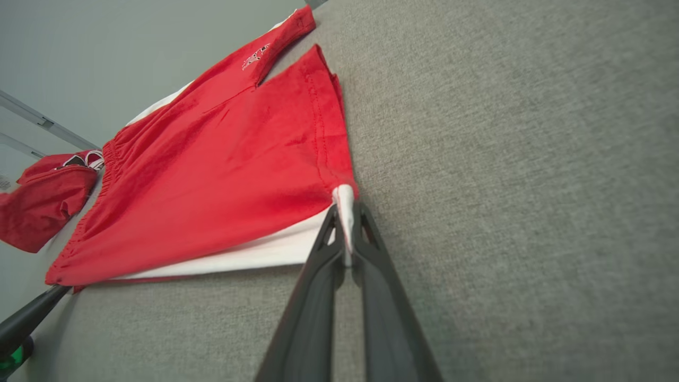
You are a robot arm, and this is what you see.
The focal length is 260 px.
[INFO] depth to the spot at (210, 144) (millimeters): 211
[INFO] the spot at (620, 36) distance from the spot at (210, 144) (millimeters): 248
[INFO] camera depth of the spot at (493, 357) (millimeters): 81
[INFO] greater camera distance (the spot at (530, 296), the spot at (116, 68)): spot at (116, 68)
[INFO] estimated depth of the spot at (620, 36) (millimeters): 100
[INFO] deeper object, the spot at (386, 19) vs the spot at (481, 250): spot at (386, 19)
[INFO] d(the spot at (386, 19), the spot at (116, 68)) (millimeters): 832
